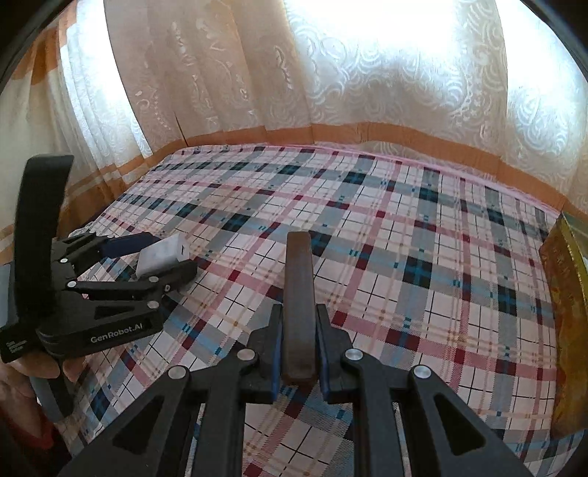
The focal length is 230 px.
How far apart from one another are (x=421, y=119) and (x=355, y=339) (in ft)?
0.918

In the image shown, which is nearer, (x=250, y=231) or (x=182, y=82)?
(x=250, y=231)

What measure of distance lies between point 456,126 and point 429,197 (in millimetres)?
118

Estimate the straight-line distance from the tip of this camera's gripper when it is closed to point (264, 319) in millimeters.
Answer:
25

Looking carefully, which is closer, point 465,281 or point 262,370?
point 262,370

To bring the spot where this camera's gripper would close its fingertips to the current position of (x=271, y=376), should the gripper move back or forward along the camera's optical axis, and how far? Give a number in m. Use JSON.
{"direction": "back", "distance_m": 0.061}

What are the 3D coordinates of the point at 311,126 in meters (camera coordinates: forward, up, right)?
(0.292, 0.185, 0.022)

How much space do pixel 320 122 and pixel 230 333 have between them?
11.18 inches

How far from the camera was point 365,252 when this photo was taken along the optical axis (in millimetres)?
166

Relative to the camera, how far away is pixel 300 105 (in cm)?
27.1

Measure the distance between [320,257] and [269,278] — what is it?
0.136ft

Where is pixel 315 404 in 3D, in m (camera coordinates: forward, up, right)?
(0.101, -0.081, 0.010)

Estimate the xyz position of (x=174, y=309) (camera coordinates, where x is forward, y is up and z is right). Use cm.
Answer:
(15.5, -4.5, -9.5)

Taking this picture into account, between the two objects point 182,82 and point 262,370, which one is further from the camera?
point 182,82

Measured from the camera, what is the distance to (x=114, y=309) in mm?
93

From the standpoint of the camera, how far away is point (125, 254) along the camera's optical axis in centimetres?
16.7

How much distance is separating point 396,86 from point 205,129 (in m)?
0.357

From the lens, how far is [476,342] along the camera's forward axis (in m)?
0.102

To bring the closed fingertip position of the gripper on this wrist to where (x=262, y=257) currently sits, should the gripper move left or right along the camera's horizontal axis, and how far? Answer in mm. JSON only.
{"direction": "left", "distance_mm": 28}

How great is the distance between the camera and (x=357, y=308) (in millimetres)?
137

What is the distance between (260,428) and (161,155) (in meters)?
0.590

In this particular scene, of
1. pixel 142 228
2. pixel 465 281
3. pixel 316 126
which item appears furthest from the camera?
pixel 316 126

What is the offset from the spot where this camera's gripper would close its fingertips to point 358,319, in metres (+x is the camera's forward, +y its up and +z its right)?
(0.002, -0.005, 0.037)

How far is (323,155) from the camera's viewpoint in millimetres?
284

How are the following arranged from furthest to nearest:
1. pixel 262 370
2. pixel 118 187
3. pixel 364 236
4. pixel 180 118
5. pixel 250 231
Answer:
1. pixel 118 187
2. pixel 180 118
3. pixel 250 231
4. pixel 364 236
5. pixel 262 370

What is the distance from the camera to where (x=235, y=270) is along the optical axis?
0.170 metres

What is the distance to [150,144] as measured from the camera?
42.7cm
